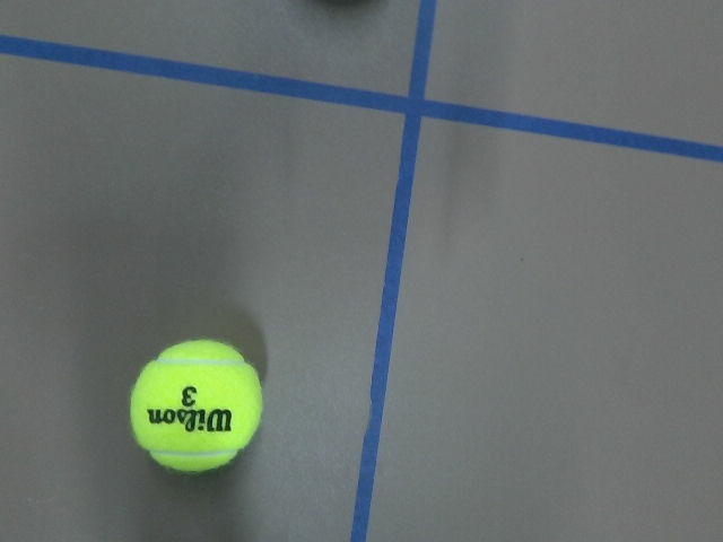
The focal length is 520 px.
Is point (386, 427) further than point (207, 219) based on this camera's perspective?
Yes

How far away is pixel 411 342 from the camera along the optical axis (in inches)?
13.15

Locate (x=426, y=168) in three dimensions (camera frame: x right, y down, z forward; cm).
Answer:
(4.0, -6.2, 32.4)

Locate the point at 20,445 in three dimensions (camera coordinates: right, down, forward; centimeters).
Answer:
(-20.8, 10.8, 31.7)

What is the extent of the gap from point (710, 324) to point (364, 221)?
24.6 cm

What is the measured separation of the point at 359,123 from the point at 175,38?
0.117 metres

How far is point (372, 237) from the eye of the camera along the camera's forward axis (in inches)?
12.79

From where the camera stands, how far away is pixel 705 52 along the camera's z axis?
33.3 cm

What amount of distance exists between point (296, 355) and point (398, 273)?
0.082 meters

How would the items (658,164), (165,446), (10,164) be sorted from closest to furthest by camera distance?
1. (165,446)
2. (10,164)
3. (658,164)

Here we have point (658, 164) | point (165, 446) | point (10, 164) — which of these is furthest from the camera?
point (658, 164)

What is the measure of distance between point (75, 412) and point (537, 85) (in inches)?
13.77

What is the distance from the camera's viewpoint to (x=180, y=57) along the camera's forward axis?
11.96 inches

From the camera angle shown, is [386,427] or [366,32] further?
[386,427]

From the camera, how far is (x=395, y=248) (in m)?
0.327

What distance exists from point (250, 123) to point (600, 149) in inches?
8.69

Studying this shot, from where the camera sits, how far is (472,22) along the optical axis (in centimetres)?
31.8

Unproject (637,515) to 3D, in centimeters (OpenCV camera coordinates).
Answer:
(19.2, 17.2, 36.2)

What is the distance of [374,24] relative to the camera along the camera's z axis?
312 millimetres

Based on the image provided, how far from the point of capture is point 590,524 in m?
0.360

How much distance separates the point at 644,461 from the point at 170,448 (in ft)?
1.015

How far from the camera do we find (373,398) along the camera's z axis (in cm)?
33.6

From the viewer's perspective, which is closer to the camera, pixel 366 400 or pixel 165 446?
pixel 165 446
